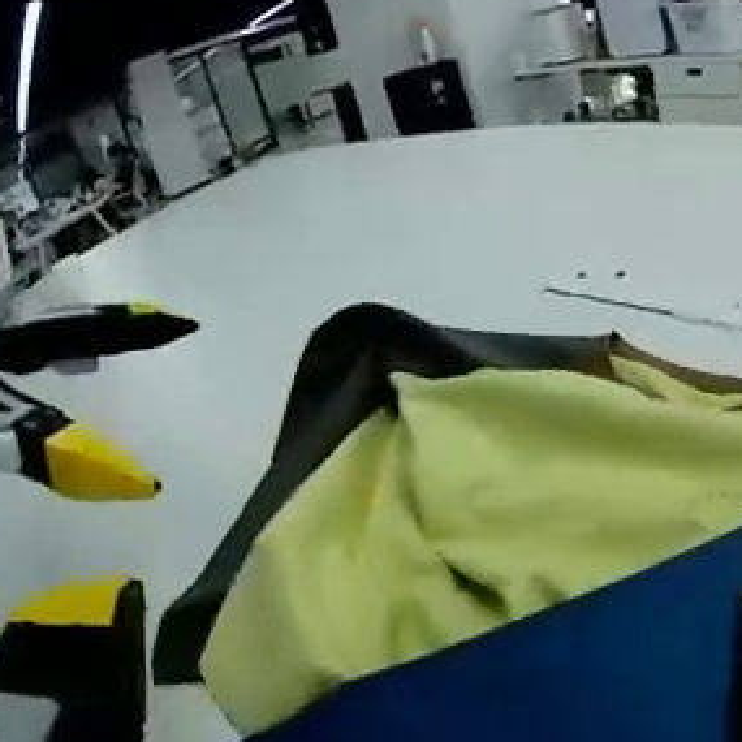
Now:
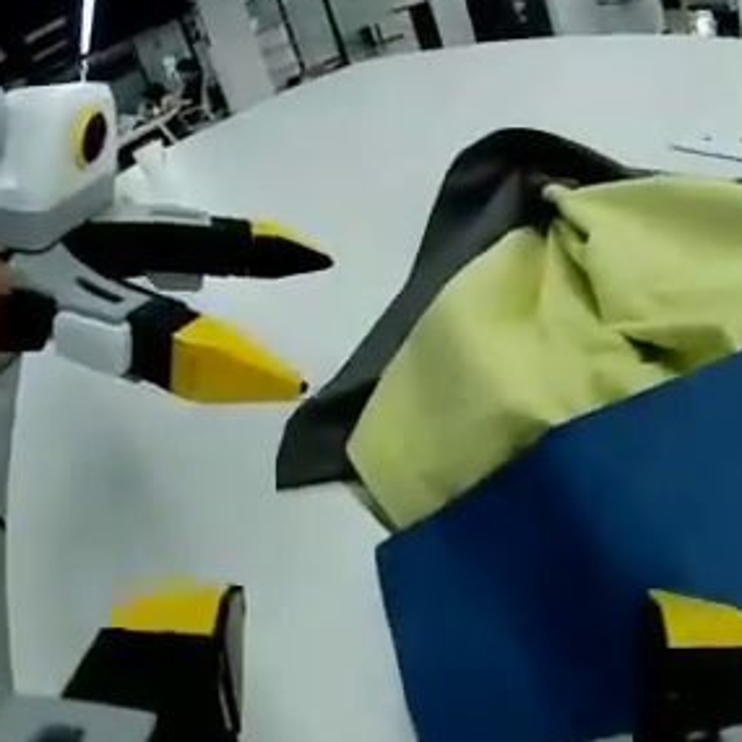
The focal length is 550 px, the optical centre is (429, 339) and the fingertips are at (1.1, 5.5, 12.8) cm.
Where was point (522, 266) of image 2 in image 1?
[362, 468]
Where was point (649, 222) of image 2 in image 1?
[481, 426]
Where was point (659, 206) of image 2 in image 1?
[494, 407]
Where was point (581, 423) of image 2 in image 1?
[376, 679]
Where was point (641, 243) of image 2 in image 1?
[470, 452]
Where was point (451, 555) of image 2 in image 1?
out of view
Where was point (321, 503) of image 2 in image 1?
[187, 703]
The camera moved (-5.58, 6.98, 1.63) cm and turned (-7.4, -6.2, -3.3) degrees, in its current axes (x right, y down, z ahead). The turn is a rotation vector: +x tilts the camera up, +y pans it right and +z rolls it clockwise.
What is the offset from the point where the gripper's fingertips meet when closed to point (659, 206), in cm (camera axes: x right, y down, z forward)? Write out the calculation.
Same point in image 1: (494, 407)
Lens distortion: too large to triangulate
Estimated depth ≈ 25.7 cm
Right of the camera ≈ 11.7 cm
Down from the camera ≈ -6.7 cm
Offset = (right, down, depth) - fingertips = (11.7, -6.7, 25.7) - (1.1, 5.5, 12.8) = (10.6, -12.2, 12.9) cm
Would the fingertips close on that exact spot? no
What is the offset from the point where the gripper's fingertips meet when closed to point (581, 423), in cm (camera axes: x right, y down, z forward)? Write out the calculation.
Same point in image 1: (376, 679)
Lens distortion: too large to triangulate
Estimated depth ≈ 16.0 cm
Right of the camera ≈ 4.6 cm
Down from the camera ≈ 2.5 cm
Offset = (right, down, depth) - fingertips = (4.6, 2.5, 16.0) - (1.1, 5.5, 12.8) = (3.5, -3.0, 3.2) cm
Would the fingertips close on that exact spot? no
